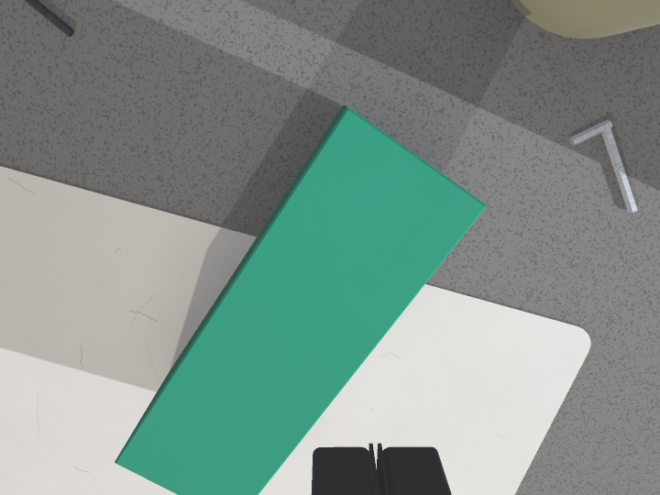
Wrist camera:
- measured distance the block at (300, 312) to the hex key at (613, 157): 15.6 cm
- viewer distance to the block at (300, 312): 16.1 cm
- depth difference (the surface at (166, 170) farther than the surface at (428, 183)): 6.5 cm
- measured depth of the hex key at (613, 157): 20.6 cm
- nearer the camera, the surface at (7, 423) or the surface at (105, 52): The surface at (105, 52)
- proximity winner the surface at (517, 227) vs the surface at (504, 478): The surface at (517, 227)
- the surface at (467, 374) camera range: 24.2 cm
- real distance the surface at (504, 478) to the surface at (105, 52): 29.5 cm
